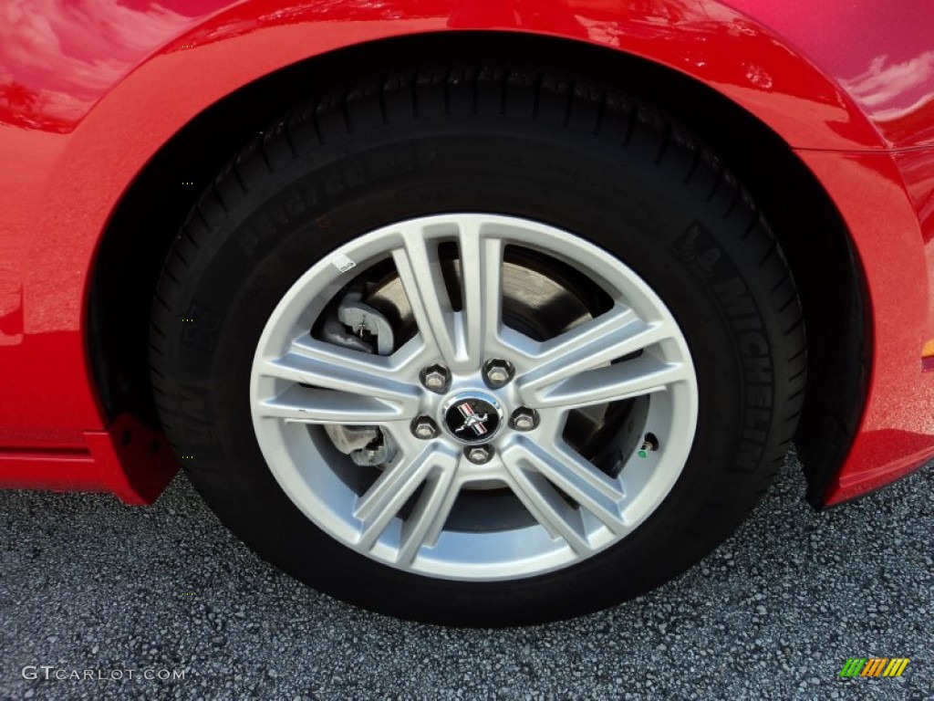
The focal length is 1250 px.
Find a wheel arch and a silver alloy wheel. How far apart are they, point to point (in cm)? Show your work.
Wheel arch: pixel (607, 66), depth ≈ 123.7 cm
Silver alloy wheel: pixel (463, 349), depth ≈ 128.7 cm
Offset across the image ≈ 31.5 cm
Depth offset = 128.7 − 123.7 = 5.0 cm
Distance = √(offset across the image² + depth offset²) = √(31.5² + 5.0²) = 31.9 cm
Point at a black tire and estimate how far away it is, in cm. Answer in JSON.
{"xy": [492, 173], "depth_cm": 118.9}
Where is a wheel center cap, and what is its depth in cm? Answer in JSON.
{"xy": [472, 417], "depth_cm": 131.8}
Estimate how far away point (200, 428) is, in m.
1.324
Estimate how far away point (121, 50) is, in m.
1.141
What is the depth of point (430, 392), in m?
1.319
